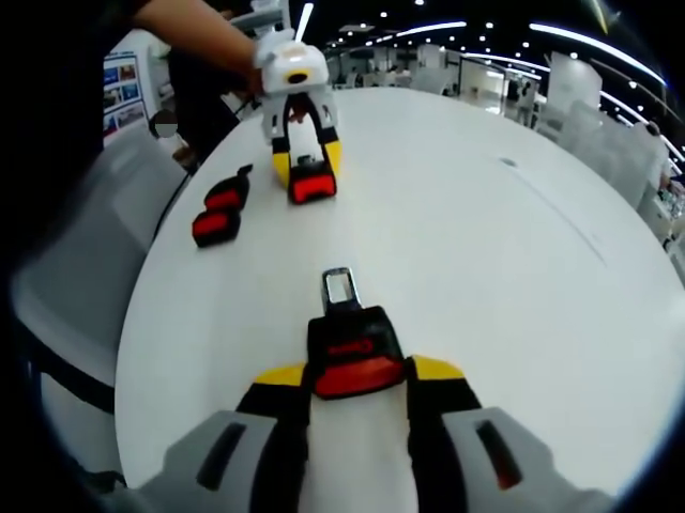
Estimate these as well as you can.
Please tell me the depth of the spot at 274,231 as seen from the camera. Roughly 21.7 centimetres.
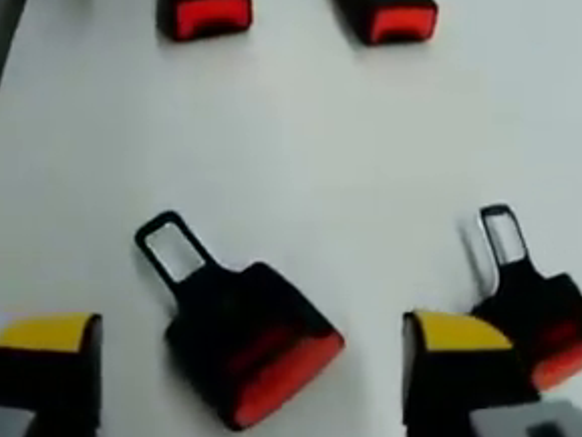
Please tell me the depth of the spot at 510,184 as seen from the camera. Roughly 20.3 centimetres.
